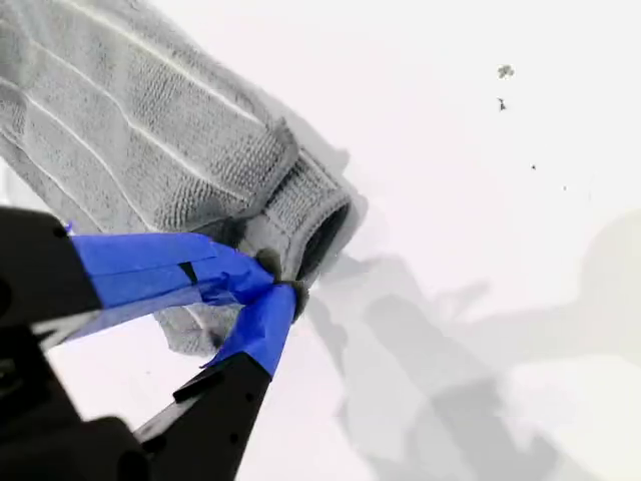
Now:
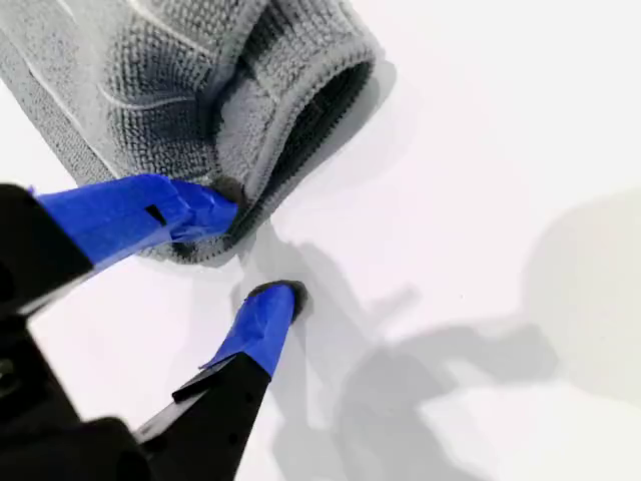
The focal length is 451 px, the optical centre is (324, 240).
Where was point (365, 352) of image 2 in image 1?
[380, 403]
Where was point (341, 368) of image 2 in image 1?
[364, 419]
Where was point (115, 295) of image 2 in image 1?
[169, 384]
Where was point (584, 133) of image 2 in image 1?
[501, 224]
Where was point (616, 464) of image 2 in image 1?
[586, 464]
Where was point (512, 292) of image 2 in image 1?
[479, 341]
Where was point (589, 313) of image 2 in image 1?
[536, 350]
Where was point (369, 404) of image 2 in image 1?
[391, 445]
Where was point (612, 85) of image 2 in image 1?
[512, 190]
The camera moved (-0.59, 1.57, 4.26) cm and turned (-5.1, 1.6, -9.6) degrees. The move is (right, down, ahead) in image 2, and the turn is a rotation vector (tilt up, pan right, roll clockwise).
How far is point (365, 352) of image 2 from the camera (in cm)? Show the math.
Same point in image 1: (380, 403)
Lens distortion: small
With the camera's turn undone = (380, 403) rotated by (5.1, -1.6, 9.6) degrees = (342, 365)
Shift in x = 342 - 365 = -23 px
Pixels from centre = 342 - 324 = 18 px
Depth = (focal length * move right - pixels from centre * move ahead) / shift = (451 * (-0.59) - 18 * 4.26) / (-23) = (-266.09 - 76.68) / (-23) = -342.77 / (-23) = 14.9 cm
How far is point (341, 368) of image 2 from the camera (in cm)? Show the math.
Same point in image 1: (364, 419)
Lens distortion: small
With the camera's turn undone = (364, 419) rotated by (5.1, -1.6, 9.6) degrees = (324, 377)
Shift in x = 324 - 341 = -17 px
Pixels from centre = 324 - 324 = 0 px
Depth = (focal length * move right - pixels from centre * move ahead) / shift = (451 * (-0.59) - 0 * 4.26) / (-17) = (-266.09 - 0) / (-17) = -266.09 / (-17) = 15.7 cm
